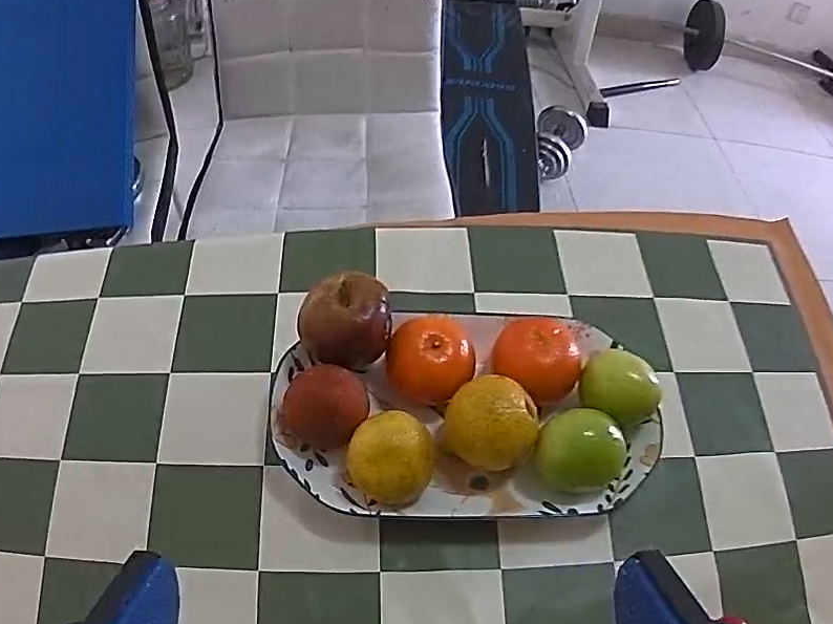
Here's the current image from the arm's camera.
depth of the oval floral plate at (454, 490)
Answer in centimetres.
43.1

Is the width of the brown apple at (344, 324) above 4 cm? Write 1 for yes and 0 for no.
1

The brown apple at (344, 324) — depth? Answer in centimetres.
41.8

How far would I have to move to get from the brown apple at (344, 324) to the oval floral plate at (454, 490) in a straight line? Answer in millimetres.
133

